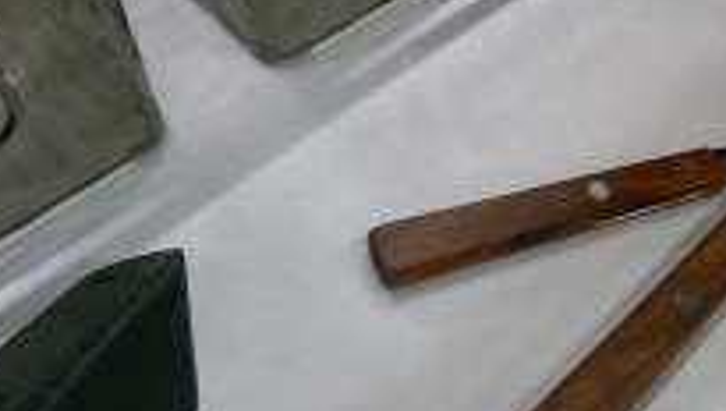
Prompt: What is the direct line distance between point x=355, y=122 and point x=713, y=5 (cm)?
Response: ~12.9 centimetres

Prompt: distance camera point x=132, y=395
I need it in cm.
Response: ~8.2 centimetres

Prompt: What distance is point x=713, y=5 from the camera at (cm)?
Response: ~25.0 centimetres

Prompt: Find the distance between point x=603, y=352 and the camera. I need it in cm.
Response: ~17.3 centimetres

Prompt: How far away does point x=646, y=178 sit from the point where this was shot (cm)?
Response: ~20.0 centimetres

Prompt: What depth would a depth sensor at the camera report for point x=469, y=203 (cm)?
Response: ~19.8 centimetres

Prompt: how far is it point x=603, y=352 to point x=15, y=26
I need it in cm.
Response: ~14.5 centimetres

